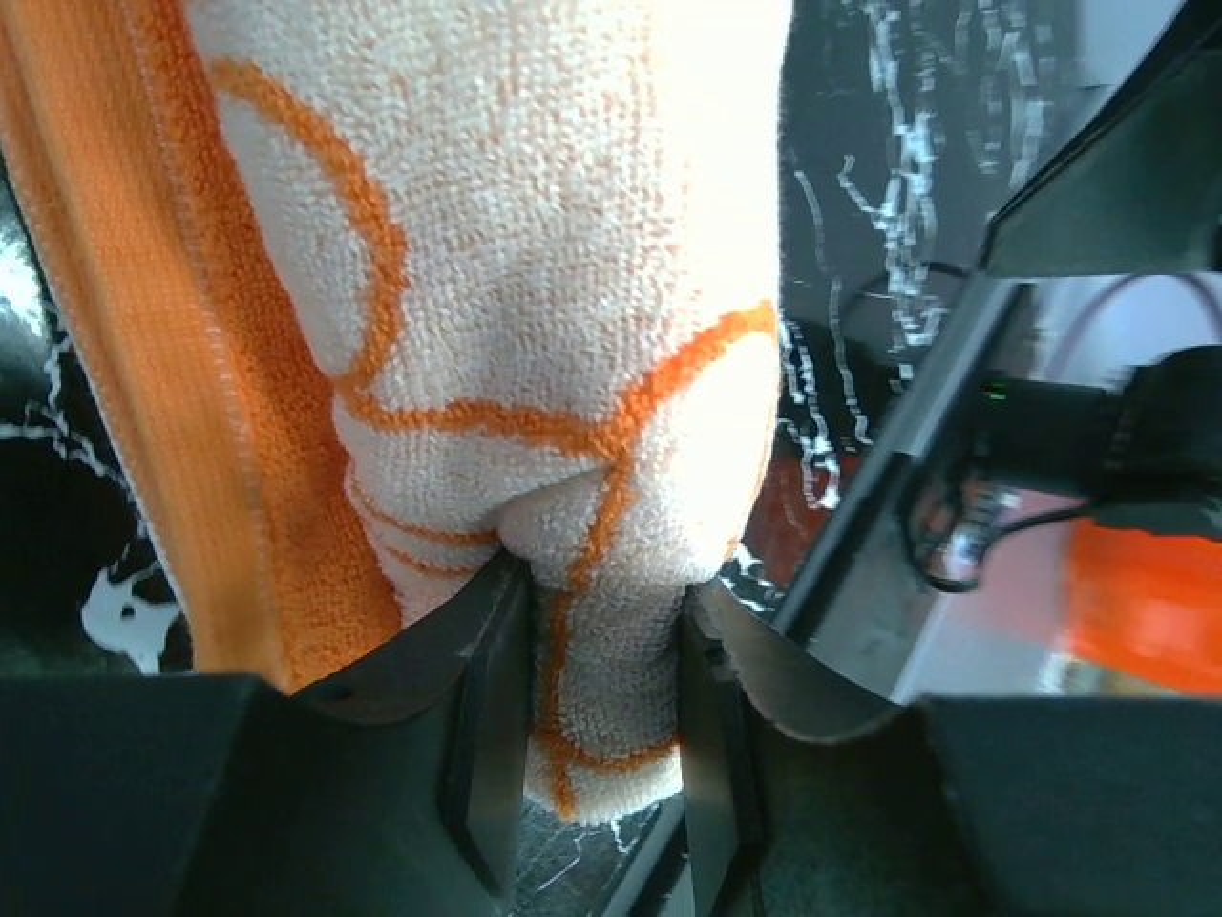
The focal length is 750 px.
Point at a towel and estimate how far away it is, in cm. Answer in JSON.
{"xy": [413, 276], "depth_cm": 9.9}
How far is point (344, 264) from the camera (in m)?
0.099
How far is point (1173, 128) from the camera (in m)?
0.176
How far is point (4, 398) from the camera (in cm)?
11.3
